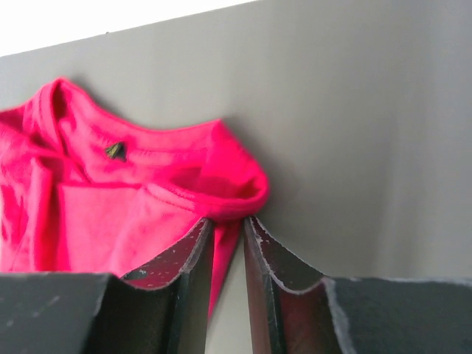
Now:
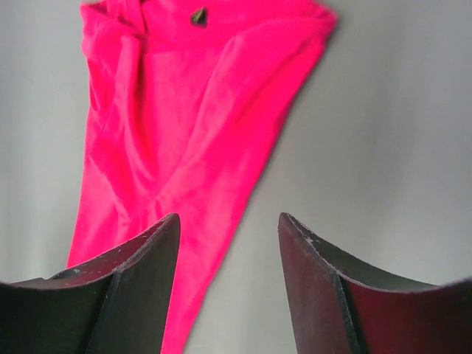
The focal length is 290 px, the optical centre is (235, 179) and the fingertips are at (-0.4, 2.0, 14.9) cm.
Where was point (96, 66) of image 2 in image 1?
[7, 189]
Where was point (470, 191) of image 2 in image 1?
out of view
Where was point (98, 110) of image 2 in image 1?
[8, 242]
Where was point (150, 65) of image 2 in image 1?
[63, 198]
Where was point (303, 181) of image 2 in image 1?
out of view
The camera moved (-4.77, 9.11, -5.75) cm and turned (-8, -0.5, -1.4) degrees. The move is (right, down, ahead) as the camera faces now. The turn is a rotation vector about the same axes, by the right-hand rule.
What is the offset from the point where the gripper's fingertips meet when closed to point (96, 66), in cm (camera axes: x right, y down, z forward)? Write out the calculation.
In image 1: (7, 189)
Lens distortion: small
Without the rotation = (7, 189) rotated by (8, 0.5, 1.4) degrees = (10, 143)
Parallax in x = 10 - 96 = -86 px
Pixels from centre = 10 - 235 = -225 px
Depth = (focal length * move right - pixels from centre * move ahead) / parallax = (290 * (-4.77) - (-225) * (-5.75)) / (-86) = (-1383.3 - 1293.75) / (-86) = -2677.05 / (-86) = 31.1 cm
Right of the camera: about -15.1 cm
Down from the camera: about -12.3 cm
From the fingertips = (right, down, depth) - fingertips = (-15.1, -12.3, 31.1) - (-0.4, 2.0, 14.9) = (-14.7, -14.3, 16.2) cm
Between the fingers? no
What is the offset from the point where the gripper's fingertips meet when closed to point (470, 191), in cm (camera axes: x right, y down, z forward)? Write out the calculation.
In image 1: out of view, so can't triangulate
Depth: about 17.5 cm
Right of the camera: about 14.4 cm
Down from the camera: about 0.7 cm
From the fingertips = (right, down, depth) - fingertips = (14.4, 0.7, 17.5) - (-0.4, 2.0, 14.9) = (14.8, -1.3, 2.6) cm
Between the fingers? no
